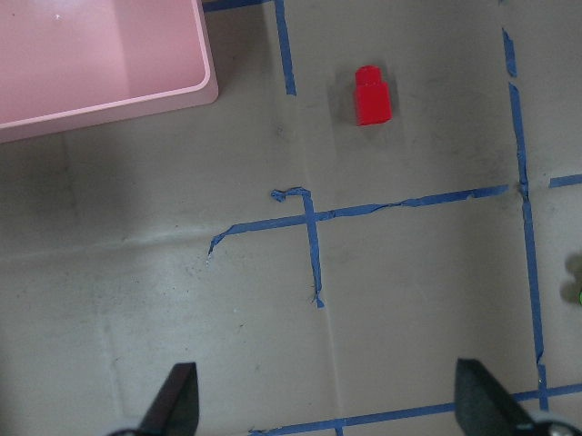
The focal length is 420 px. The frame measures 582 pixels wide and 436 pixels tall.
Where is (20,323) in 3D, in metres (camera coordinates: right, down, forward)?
(-0.308, 0.120, 0.477)

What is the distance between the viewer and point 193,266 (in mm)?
470

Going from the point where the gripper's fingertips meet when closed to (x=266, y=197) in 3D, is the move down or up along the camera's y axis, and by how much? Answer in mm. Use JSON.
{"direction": "up", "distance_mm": 80}

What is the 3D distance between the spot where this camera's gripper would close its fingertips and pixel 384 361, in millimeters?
350

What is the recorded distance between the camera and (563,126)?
0.456 m

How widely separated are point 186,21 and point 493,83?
1.088 feet

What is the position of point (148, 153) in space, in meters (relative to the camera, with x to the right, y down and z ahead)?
(-0.156, -0.070, 0.459)

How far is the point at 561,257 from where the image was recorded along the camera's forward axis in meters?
0.469

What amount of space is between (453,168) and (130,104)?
33.2 centimetres

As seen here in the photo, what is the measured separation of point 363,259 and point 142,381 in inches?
11.31

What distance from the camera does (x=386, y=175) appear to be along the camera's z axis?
0.462m

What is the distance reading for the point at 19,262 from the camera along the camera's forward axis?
47.0 cm

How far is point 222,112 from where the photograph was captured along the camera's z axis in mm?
455

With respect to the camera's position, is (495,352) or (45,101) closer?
(45,101)

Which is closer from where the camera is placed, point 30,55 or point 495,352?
point 30,55

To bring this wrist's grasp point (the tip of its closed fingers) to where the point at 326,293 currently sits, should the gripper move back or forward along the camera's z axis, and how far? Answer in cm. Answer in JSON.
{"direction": "forward", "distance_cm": 31.3}

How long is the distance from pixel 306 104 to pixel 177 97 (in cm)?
14.2

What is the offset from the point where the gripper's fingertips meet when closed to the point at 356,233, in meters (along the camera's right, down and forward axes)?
(0.059, -0.040, 0.307)

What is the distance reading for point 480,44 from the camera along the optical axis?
1.472 ft

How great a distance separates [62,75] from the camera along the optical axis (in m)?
0.448

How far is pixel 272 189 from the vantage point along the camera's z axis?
1.518 ft

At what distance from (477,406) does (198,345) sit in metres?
0.397

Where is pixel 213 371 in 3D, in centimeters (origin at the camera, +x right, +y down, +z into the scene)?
(-9.1, 17.4, 48.2)

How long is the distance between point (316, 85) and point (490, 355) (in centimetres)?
36.0
